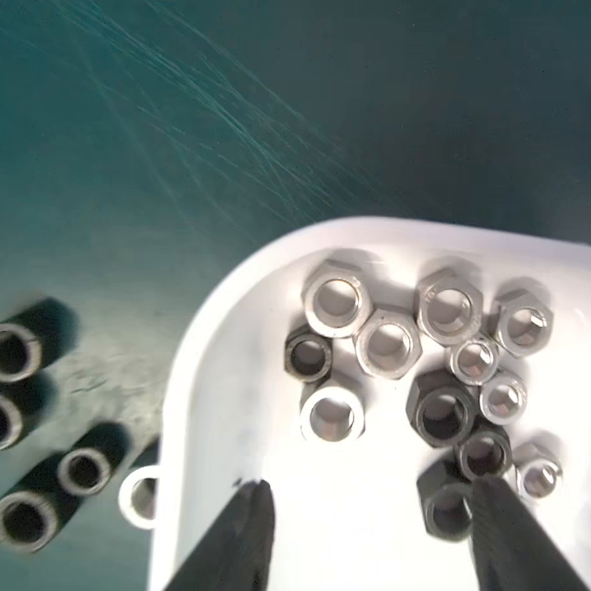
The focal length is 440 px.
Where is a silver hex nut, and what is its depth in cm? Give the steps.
Pixel: (386, 347)
Edge pixels: (366, 374), (410, 317)
Apparent size = sqrt((410 - 366)^2 + (374 - 317)^2) = 72 px
Actual size: about 2.5 cm
Depth = focal length * actual size / apparent size = 440 * 2.5 / 72 = 15.3 cm
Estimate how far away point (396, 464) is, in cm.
17.7
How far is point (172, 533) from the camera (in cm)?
10.8
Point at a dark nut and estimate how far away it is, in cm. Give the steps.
Pixel: (308, 351)
Edge pixels: (308, 326), (308, 383)
Apparent size = 383 - 326 = 57 px
Actual size: about 2.0 cm
Depth = focal length * actual size / apparent size = 440 * 2.0 / 57 = 15.4 cm
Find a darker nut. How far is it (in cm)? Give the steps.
Pixel: (443, 413)
Edge pixels: (412, 386), (468, 433)
Apparent size = sqrt((468 - 412)^2 + (433 - 386)^2) = 73 px
Actual size: about 2.8 cm
Depth = focal length * actual size / apparent size = 440 * 2.8 / 73 = 16.9 cm
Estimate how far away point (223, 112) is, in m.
0.159
